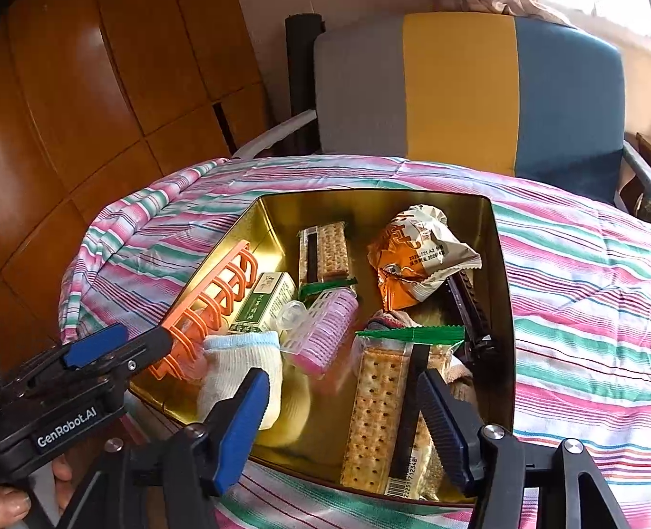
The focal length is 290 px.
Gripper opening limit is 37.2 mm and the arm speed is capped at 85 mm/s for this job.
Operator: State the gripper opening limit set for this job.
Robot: 37.2 mm
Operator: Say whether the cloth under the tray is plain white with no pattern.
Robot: No, it's striped.
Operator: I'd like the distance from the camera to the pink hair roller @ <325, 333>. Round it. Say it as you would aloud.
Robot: Eight inches.
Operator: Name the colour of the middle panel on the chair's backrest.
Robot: The middle panel is mustard yellow.
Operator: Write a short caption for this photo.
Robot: Gripper over a tray of snacks and small items
